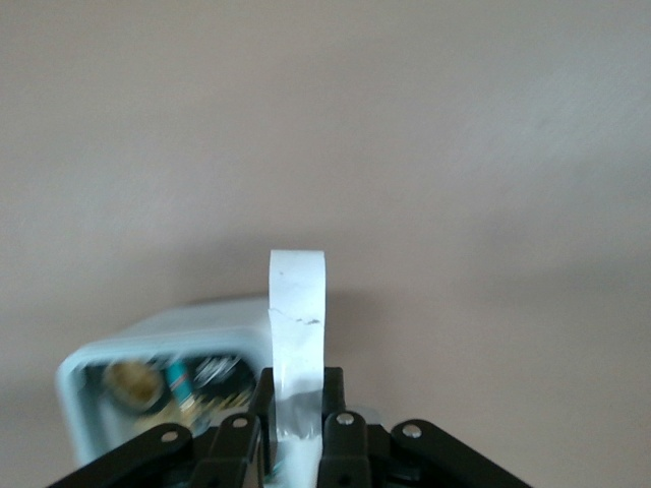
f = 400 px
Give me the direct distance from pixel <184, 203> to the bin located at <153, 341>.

15.0 cm

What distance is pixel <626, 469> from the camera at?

32.6 cm

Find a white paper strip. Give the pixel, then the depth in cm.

<296, 324>, 13.9 cm

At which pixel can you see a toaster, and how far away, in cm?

Not in frame

